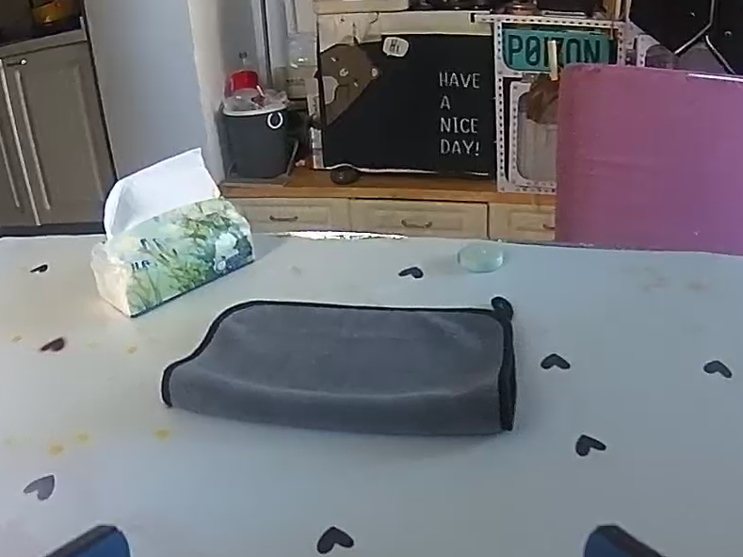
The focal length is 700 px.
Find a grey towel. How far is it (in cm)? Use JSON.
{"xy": [292, 365], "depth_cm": 63.4}
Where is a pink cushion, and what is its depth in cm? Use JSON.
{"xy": [664, 156], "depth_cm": 181.0}
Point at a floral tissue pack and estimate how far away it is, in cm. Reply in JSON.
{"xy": [171, 233], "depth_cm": 76.1}
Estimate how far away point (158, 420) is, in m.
0.60
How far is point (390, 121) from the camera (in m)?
2.29
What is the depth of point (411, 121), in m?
2.27
